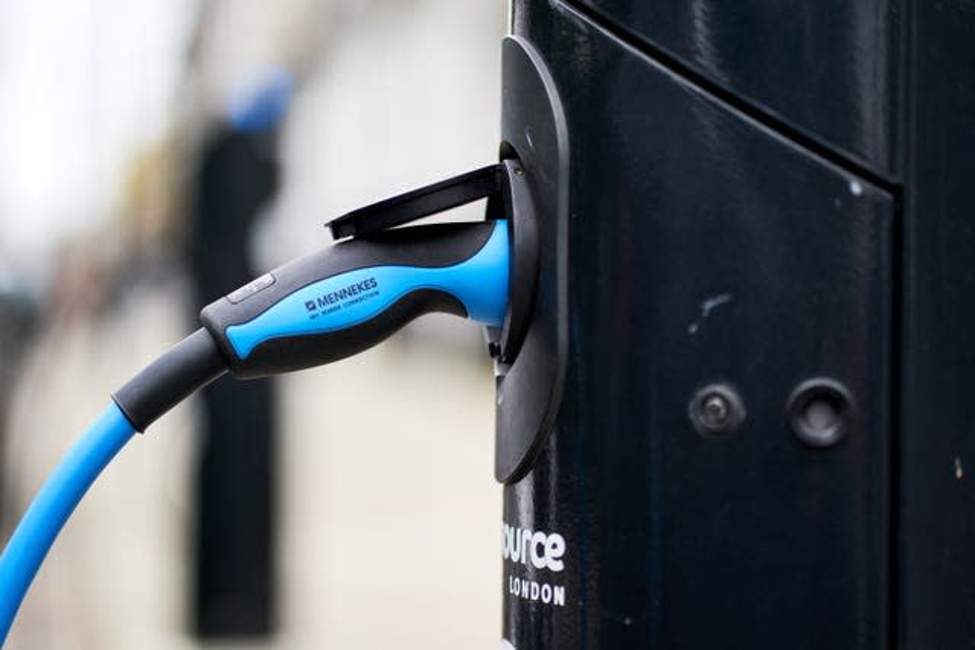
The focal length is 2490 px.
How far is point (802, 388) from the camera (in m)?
1.168
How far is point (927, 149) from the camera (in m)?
1.174
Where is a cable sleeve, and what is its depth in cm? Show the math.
Location: (171, 379)
Edges: (124, 413), (215, 346)
Span in the image = √((215 - 124)² + (413 - 346)²) = 113 px
Actual span ≈ 5.9 cm
Depth = focal length × actual span / span in the image = 2490 × 5.9 / 113 = 130.0 cm
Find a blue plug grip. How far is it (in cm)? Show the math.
Location: (383, 294)
Edges: (227, 331), (508, 267)
Span in the image = √((508 - 227)² + (331 - 267)²) = 288 px
Actual span ≈ 14.5 cm
Depth = focal length × actual span / span in the image = 2490 × 14.5 / 288 = 125.4 cm
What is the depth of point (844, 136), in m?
1.170
